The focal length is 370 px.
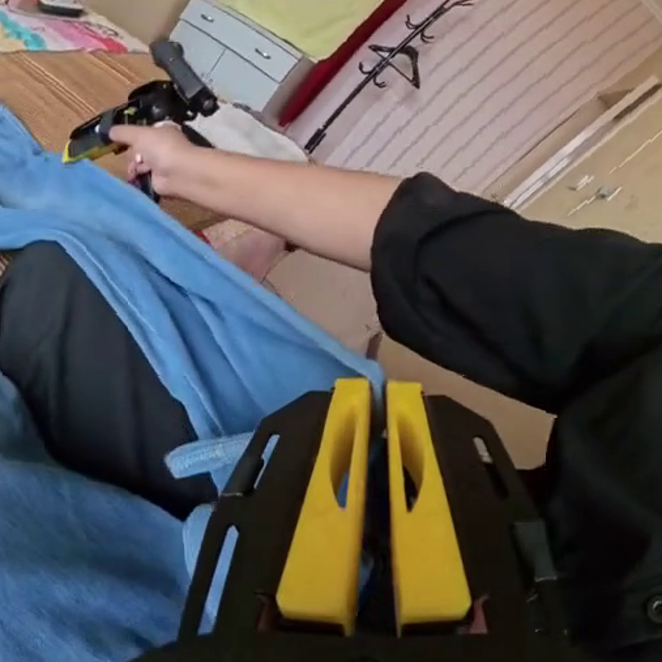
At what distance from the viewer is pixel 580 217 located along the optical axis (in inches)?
58.81

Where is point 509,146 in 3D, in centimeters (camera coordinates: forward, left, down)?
(299.9, -159.5, -179.5)

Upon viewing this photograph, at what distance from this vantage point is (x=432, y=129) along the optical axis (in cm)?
306.7

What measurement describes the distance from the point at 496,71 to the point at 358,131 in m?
1.37

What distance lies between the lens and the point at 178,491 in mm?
347

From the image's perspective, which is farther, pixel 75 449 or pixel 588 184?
pixel 588 184

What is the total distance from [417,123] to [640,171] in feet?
7.24

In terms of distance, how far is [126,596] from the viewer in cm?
21.5

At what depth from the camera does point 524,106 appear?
274.6cm

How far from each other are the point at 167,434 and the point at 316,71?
10.917 ft

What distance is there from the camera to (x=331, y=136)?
3284 mm

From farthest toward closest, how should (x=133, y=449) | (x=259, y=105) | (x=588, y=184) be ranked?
(x=259, y=105) > (x=588, y=184) > (x=133, y=449)

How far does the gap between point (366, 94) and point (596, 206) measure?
2.38 meters

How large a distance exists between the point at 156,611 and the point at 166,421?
19.4 centimetres

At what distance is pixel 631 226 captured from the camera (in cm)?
111.9

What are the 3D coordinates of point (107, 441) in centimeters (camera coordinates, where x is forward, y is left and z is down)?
(34.2, 24.0, 10.6)

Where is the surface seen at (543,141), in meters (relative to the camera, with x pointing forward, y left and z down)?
(2.876, -1.901, -1.867)

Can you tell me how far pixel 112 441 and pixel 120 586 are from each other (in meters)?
0.16

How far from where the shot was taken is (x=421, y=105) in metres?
2.96

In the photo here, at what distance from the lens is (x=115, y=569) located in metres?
0.23

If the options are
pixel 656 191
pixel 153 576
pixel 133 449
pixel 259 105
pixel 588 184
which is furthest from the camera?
pixel 259 105

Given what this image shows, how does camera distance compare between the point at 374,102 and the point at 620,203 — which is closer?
the point at 620,203
